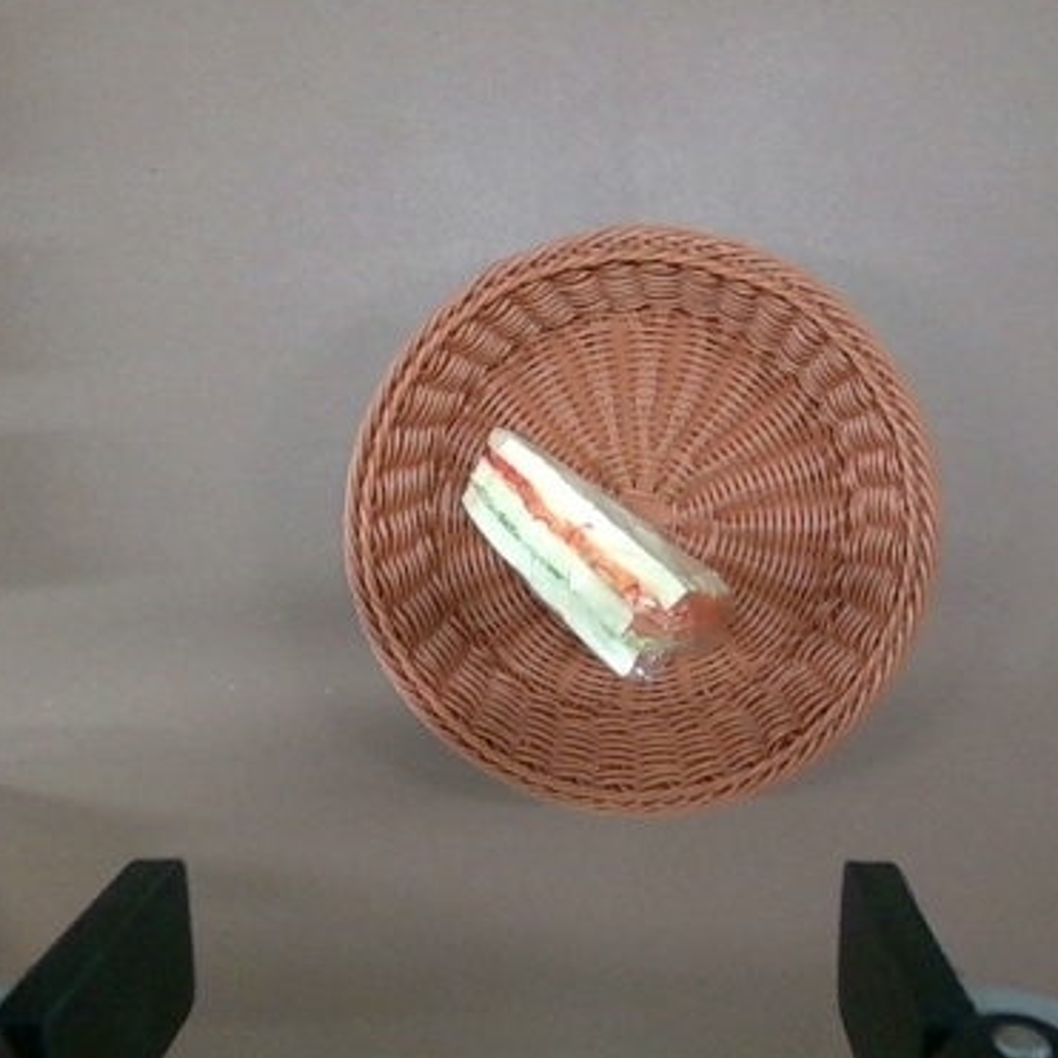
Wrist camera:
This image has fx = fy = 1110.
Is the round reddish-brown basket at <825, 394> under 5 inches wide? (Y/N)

N

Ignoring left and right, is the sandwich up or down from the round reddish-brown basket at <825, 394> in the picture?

down

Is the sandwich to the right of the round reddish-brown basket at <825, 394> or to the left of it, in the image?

left

